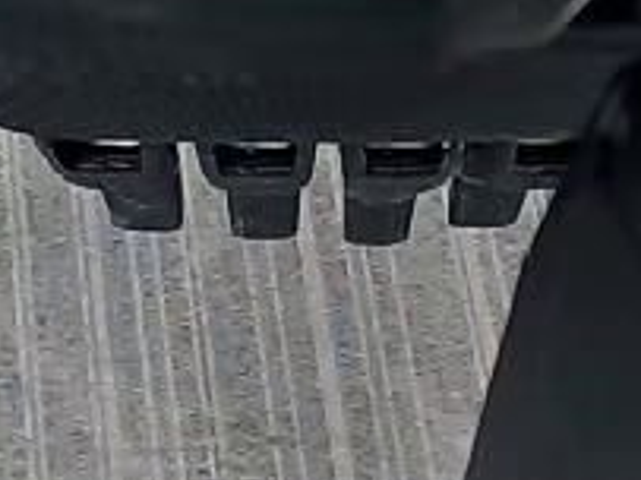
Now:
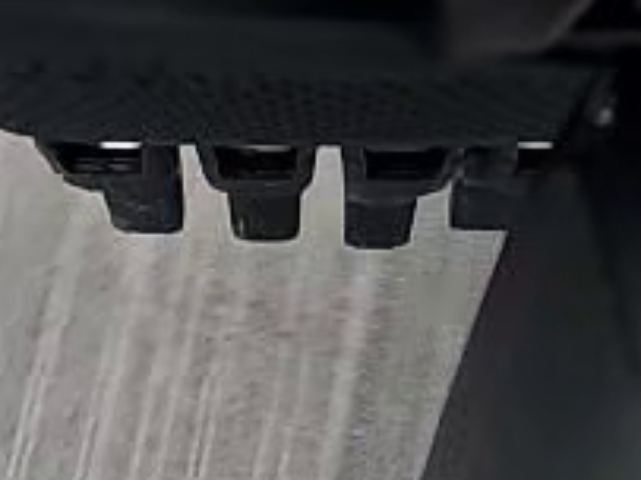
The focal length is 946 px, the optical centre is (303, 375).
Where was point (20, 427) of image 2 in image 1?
out of view
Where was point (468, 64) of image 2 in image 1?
on the gripper
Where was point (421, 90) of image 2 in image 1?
on the gripper
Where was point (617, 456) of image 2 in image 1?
on the gripper
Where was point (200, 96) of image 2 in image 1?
on the gripper
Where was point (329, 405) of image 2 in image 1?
out of view
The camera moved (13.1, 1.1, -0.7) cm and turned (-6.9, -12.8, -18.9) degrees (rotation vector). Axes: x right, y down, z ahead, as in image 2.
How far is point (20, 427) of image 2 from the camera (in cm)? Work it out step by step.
Same point in image 1: out of view, so can't triangulate
Estimated depth ≈ 63.2 cm
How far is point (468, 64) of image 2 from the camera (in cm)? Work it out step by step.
Same point in image 1: it moves with the camera, so can't triangulate
Estimated depth ≈ 6.1 cm
